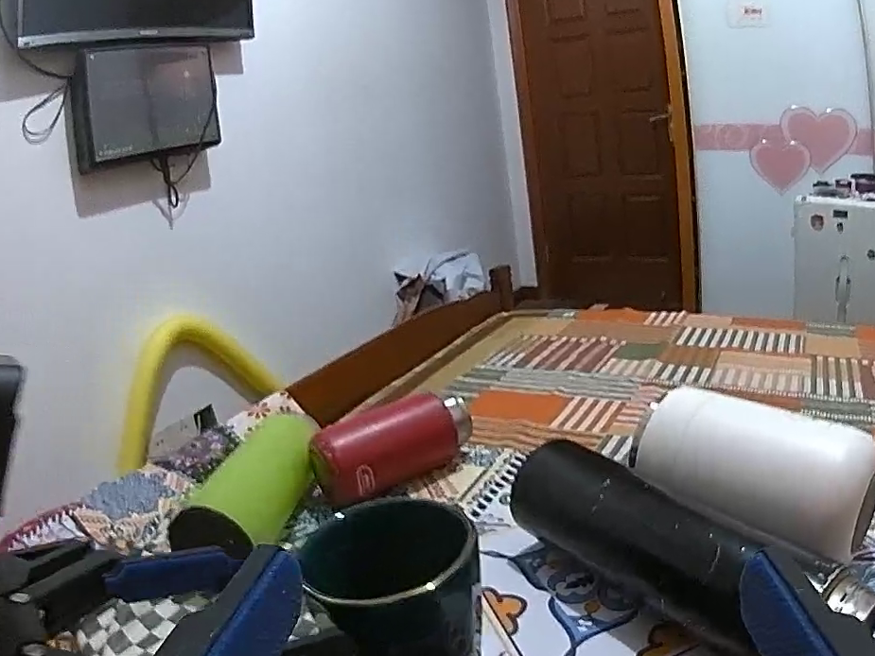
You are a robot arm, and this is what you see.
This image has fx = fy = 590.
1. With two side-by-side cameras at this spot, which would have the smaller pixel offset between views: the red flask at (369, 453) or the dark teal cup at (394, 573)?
the red flask
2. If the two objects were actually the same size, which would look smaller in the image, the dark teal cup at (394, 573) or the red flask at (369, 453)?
the red flask
